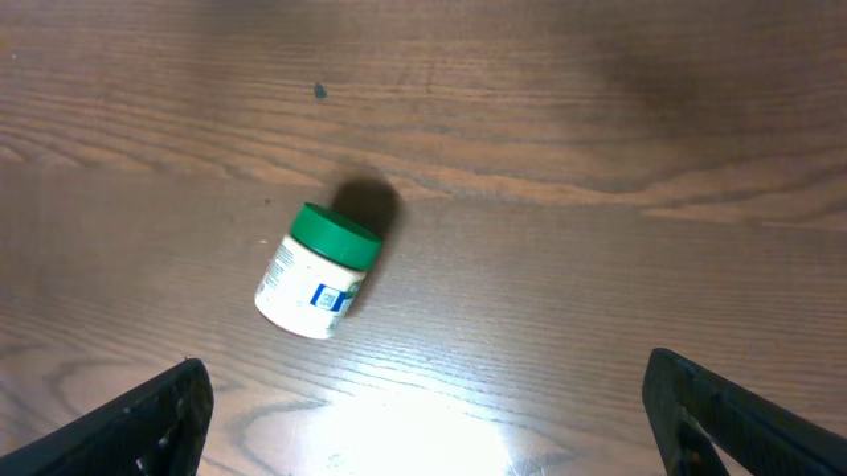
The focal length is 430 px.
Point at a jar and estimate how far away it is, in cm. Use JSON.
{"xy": [327, 250], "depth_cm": 29.4}
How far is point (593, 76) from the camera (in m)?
0.320
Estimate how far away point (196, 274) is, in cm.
38.7
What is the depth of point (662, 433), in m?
0.088
